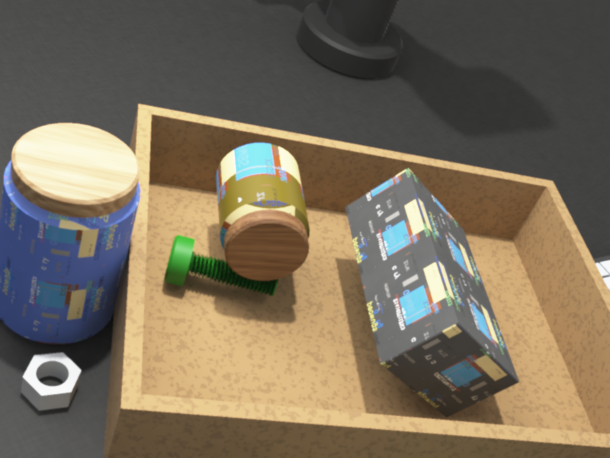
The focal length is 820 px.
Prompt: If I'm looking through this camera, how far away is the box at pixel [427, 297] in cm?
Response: The box at pixel [427, 297] sits about 57.9 cm away.

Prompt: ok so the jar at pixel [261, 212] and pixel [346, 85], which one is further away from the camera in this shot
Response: Pixel [346, 85], I'd say.

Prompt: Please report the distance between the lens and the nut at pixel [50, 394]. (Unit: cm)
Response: The nut at pixel [50, 394] sits about 52.2 cm away.

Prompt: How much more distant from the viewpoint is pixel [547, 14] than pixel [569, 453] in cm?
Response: Pixel [547, 14] is farther by 76.7 cm.

